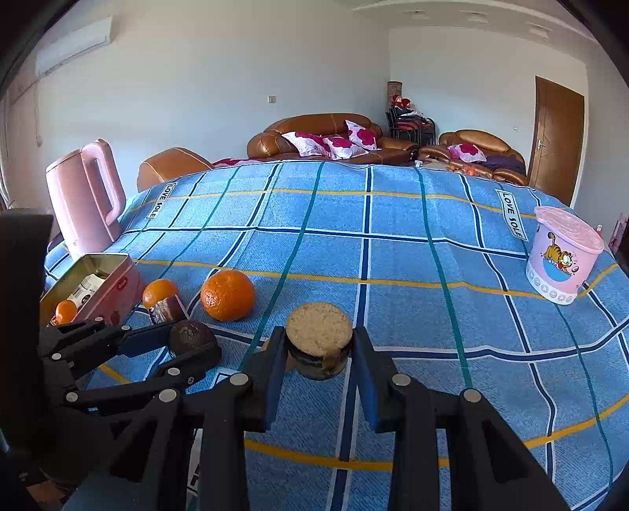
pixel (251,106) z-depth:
2090 mm
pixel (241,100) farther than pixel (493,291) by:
1792 mm
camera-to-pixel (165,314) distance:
164 mm
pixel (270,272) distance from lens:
243 mm
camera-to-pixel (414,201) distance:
303 mm
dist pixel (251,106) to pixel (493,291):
2752 mm
